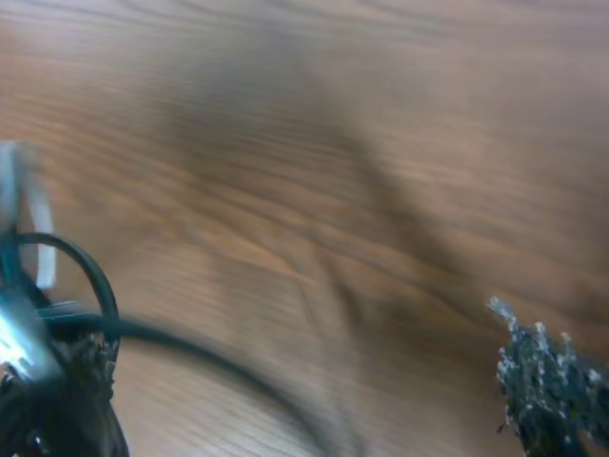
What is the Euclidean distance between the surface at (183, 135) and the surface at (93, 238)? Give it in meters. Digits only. 0.099
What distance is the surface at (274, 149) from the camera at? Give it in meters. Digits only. 0.280
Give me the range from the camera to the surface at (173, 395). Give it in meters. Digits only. 0.218
